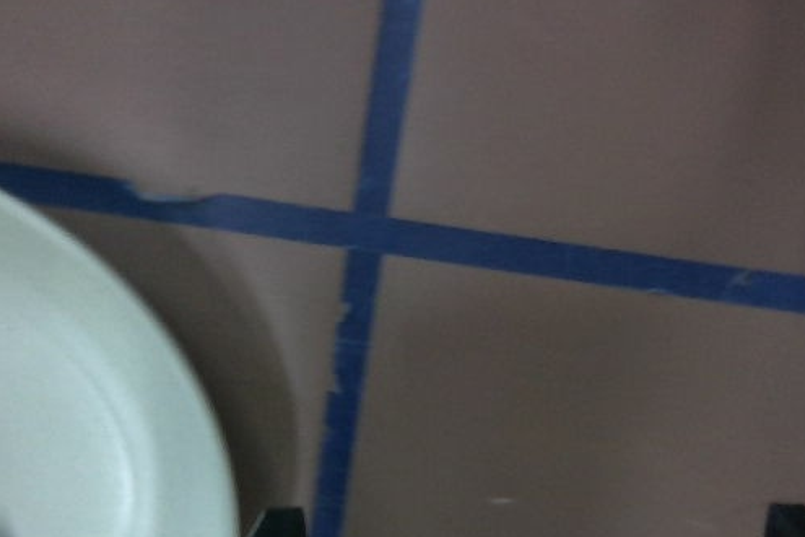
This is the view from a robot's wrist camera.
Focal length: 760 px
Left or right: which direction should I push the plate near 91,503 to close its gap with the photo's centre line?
Right.

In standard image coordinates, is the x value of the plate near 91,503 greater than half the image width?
No.

